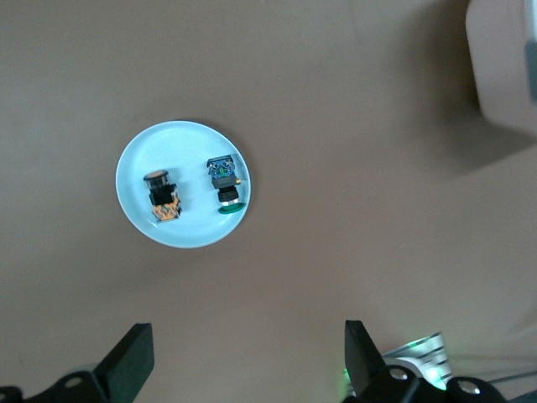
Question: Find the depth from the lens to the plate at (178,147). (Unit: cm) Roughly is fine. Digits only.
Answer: 45

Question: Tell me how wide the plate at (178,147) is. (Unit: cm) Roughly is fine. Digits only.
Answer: 19

